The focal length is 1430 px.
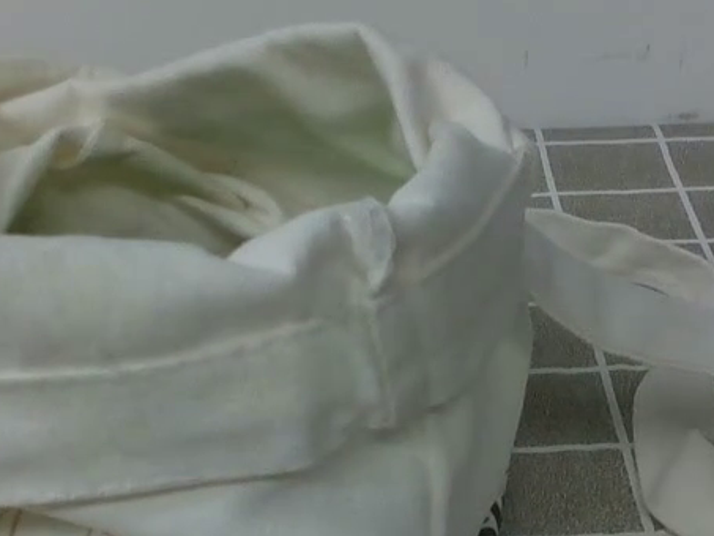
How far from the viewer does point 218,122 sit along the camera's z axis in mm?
375

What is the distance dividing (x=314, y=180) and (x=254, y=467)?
14.7 cm

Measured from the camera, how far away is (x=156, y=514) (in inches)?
9.72

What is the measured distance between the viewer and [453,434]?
0.28 meters

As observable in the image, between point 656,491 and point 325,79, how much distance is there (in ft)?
0.47

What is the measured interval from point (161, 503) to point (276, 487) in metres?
0.02

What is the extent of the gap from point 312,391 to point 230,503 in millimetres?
26

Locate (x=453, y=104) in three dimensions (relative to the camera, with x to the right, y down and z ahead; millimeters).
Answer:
(21, -35, 312)

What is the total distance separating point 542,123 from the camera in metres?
0.61

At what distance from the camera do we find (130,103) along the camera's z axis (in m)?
0.38

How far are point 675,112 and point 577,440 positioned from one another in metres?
0.24

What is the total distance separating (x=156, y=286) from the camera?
23.2cm

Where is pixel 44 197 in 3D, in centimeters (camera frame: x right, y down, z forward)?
(-8.4, -1.9, 38.9)

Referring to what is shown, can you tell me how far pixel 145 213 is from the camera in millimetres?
392

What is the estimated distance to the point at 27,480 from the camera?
0.24 meters

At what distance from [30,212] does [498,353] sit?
0.491 feet

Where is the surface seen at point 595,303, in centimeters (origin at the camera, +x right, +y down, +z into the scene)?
(6.0, 0.9, 35.8)

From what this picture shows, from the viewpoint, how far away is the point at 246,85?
362 millimetres
